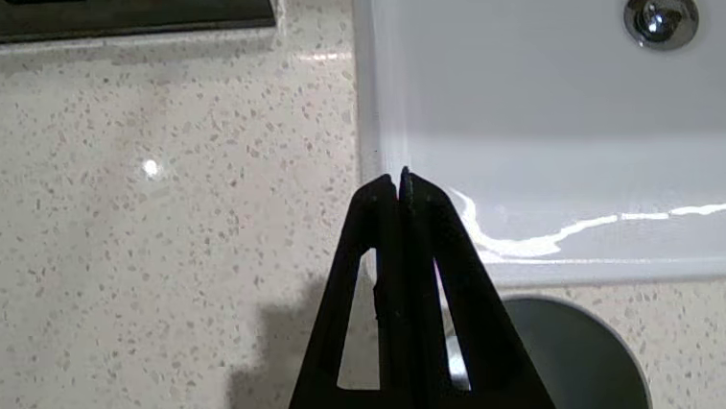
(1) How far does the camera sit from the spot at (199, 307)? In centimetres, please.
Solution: 31.5
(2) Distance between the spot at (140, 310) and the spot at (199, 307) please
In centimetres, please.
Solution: 3.1
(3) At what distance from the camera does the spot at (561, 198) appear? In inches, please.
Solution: 18.3
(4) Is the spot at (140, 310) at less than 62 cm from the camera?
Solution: yes
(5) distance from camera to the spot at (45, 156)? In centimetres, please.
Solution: 33.5
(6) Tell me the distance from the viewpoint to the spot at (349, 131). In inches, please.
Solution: 13.2
